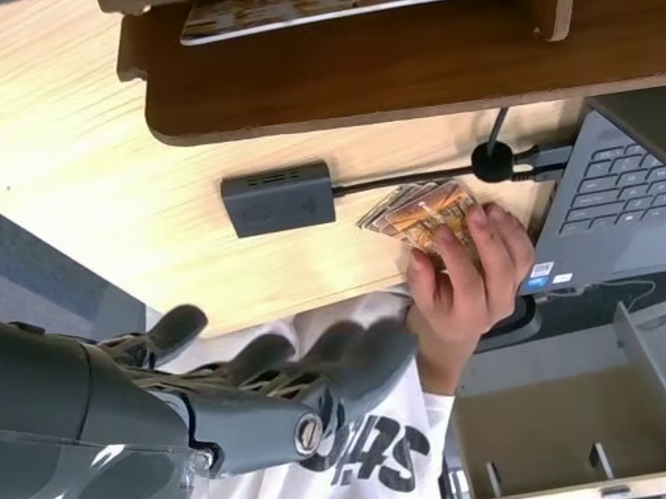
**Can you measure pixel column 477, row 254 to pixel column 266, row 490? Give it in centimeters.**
28.1

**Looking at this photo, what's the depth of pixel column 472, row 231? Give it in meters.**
0.440

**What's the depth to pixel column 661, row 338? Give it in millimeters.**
2960

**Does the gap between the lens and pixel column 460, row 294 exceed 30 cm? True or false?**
True

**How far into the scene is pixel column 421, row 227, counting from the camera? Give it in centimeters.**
44.5

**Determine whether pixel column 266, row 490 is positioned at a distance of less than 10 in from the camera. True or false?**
False

